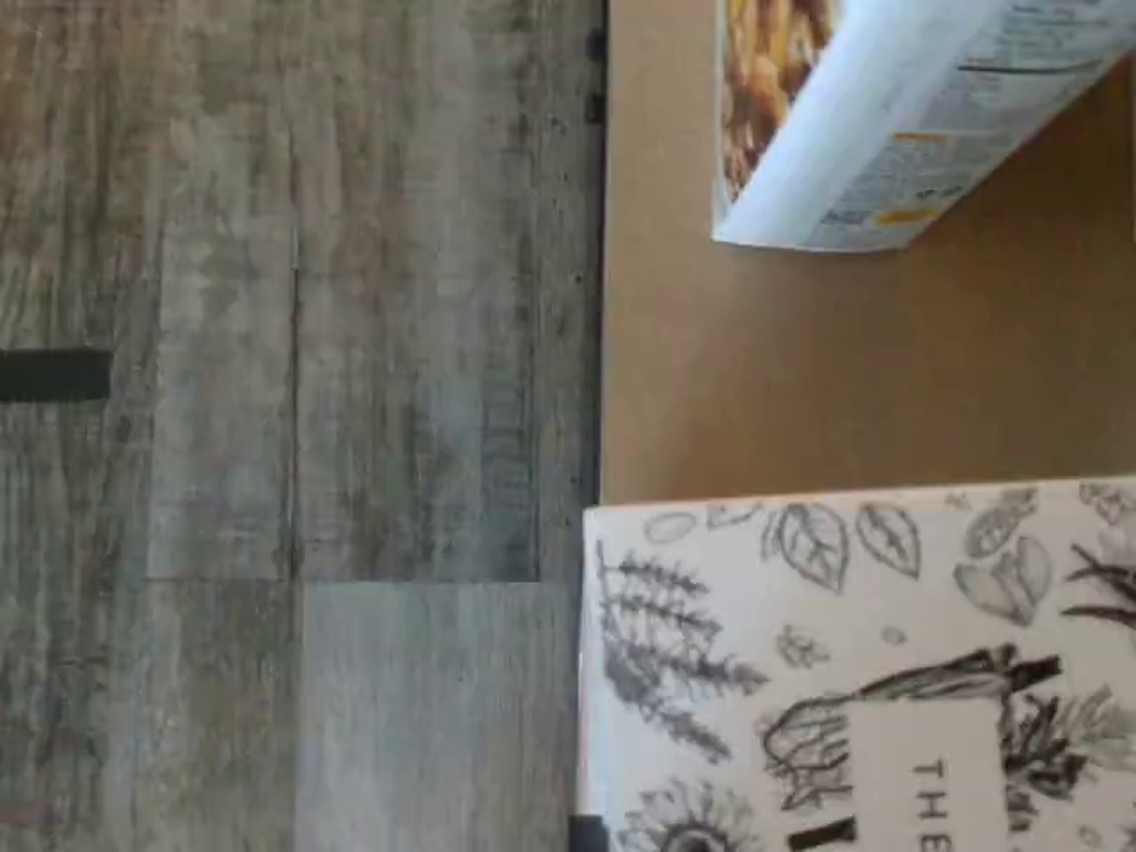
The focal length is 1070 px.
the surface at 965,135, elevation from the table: 9.0 cm.
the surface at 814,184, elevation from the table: 5.8 cm.
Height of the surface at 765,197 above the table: 4.4 cm.
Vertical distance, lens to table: 30.9 cm.
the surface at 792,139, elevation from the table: 8.2 cm.
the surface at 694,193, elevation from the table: 0.0 cm.
